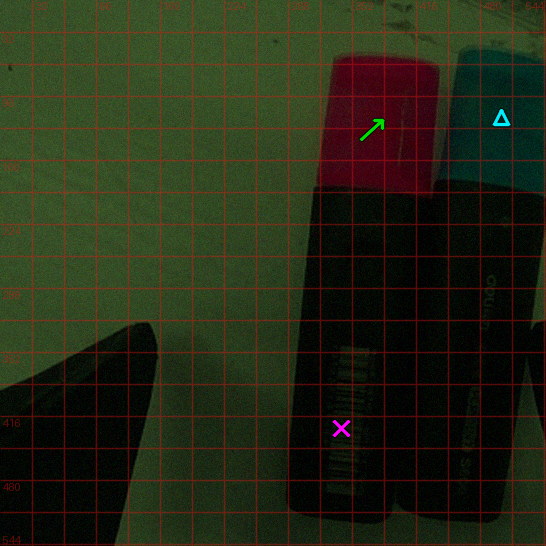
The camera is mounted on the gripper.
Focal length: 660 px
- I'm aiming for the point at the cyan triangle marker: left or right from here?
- right
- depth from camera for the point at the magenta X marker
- 5.6 in
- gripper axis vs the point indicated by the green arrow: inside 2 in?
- yes
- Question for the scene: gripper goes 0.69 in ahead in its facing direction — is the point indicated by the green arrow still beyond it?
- yes
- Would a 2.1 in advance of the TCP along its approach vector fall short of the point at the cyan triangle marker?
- no
